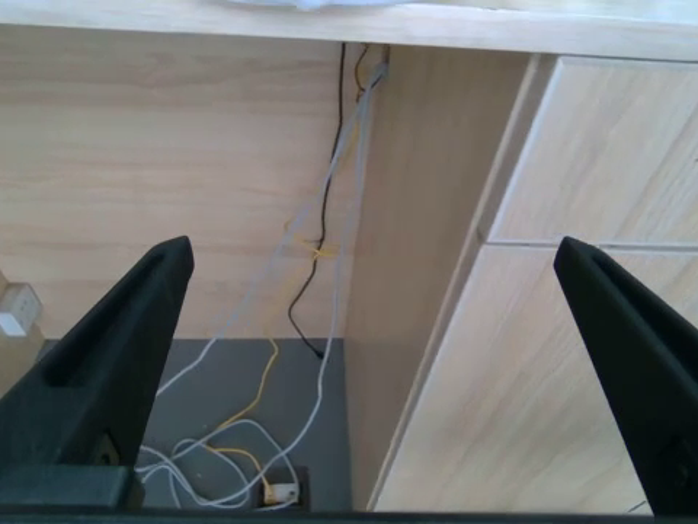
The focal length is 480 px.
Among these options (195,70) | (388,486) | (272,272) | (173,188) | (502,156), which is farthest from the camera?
(272,272)

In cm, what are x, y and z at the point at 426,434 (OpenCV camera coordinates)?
(8.2, 18.4, 51.8)

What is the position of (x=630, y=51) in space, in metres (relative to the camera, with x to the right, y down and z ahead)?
(0.122, -0.091, 0.217)

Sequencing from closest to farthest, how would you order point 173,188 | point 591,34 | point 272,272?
point 591,34 < point 173,188 < point 272,272

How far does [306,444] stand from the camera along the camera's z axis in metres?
1.090

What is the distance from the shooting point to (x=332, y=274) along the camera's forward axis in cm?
109.4

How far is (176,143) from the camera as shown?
85.1 cm

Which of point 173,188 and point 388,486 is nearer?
point 388,486

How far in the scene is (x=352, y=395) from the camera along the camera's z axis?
41.15 inches

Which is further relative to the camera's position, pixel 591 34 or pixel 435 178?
pixel 435 178

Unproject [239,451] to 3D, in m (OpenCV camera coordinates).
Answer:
(-0.243, 0.421, 1.069)

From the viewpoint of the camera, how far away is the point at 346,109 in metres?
0.802

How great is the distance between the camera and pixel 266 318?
1.200 meters

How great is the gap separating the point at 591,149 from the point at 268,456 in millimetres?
992

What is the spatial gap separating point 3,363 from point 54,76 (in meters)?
0.649

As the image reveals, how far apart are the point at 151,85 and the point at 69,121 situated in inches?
6.49

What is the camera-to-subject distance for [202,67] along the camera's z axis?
30.00 inches

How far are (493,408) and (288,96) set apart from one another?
573 mm

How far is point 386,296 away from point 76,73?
589 millimetres

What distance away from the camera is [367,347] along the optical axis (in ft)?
2.789

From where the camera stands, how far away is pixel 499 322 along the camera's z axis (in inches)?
14.44

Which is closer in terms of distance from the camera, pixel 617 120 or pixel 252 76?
pixel 617 120

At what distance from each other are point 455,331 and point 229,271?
2.573 feet
